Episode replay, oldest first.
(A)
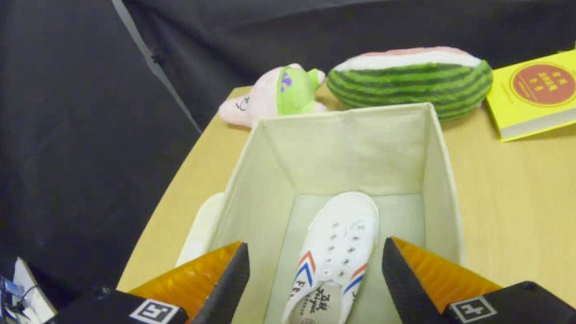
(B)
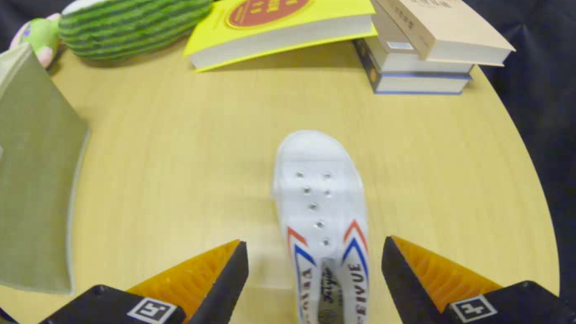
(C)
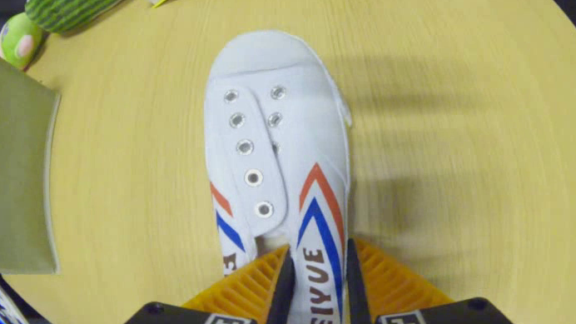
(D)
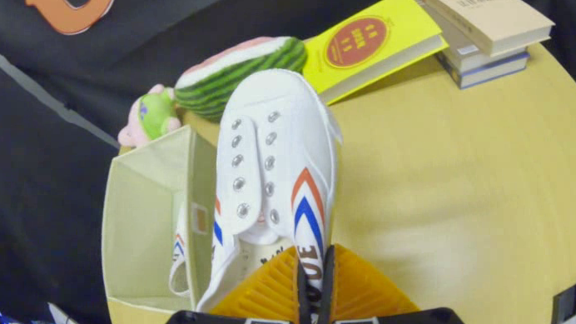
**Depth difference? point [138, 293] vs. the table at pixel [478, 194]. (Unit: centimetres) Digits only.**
5.2

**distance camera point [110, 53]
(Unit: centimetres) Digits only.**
36.2

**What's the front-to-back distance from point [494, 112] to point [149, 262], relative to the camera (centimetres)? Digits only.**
6.1

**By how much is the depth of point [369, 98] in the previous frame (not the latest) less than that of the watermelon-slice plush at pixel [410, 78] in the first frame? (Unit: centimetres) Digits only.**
16.7

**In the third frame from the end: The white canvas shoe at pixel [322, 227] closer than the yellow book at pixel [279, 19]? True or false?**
True.

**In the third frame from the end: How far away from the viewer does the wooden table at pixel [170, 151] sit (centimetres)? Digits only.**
29.3

